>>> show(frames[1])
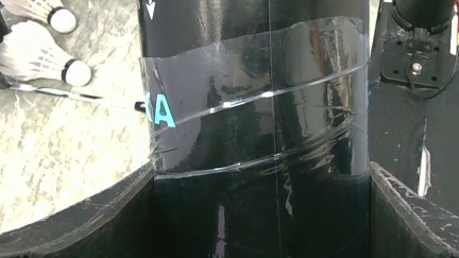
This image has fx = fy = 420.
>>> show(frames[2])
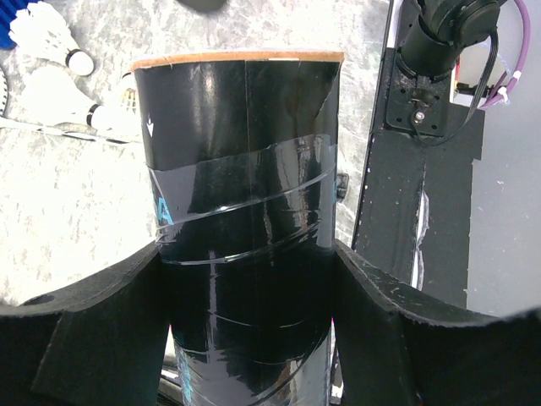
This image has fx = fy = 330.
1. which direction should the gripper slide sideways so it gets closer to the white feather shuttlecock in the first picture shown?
Left
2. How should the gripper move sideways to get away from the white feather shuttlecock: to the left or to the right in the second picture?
Right
